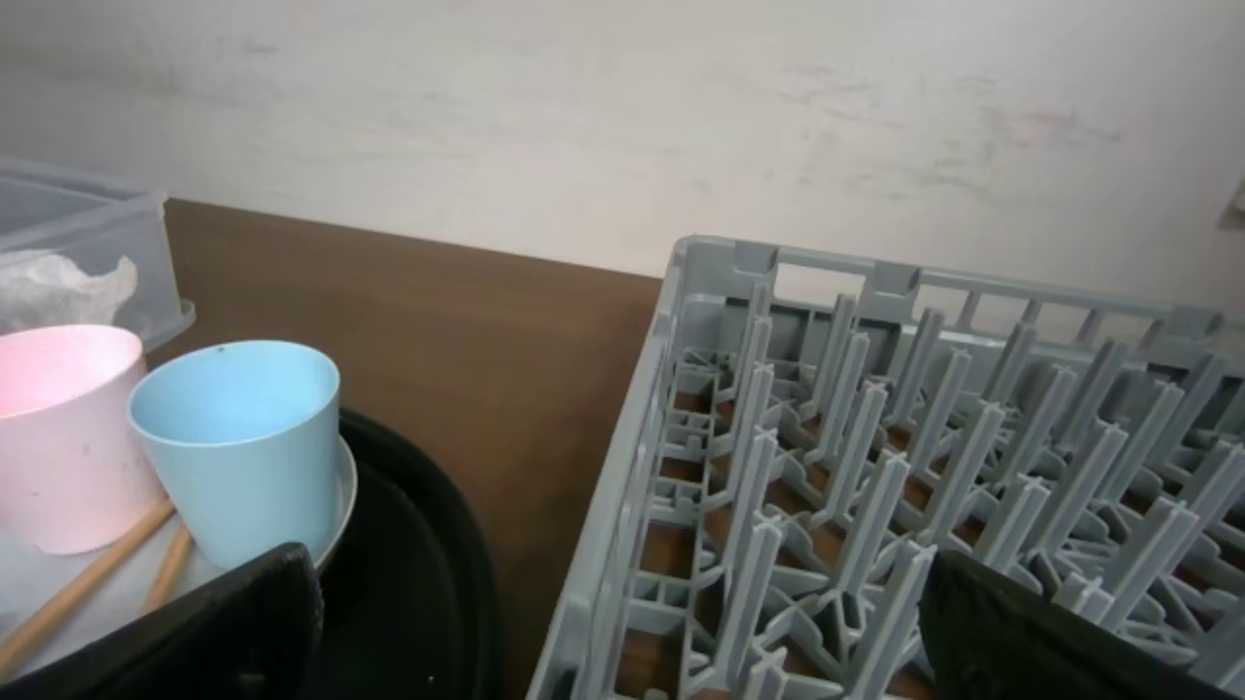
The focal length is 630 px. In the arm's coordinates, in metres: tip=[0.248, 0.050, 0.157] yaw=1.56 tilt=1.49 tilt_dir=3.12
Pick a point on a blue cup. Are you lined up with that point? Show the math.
Blue cup: pixel (236, 407)
Going straight down, the gripper lands: below the image
Gap right in the image: about -0.178 m
Gap up in the image: about 0.185 m
Image right, in the arm's axes = (cos(yaw), sin(yaw)) = (cos(1.56), sin(1.56)) = (0.011, 1.000)
Image up, in the arm's axes = (-sin(yaw), cos(yaw)) = (-1.000, 0.011)
Move = gap right * image right + gap up * image up = -0.178 * (0.011, 1.000) + 0.185 * (-1.000, 0.011) = (-0.187, -0.176) m
Goal = tip + move = (0.248, 0.050) + (-0.187, -0.176) = (0.061, -0.126) m
Distance to move = sqrt((-0.187)^2 + (-0.176)^2) = 0.257 m
Lined up (within 0.02 m)? 0.257 >= 0.02, so no
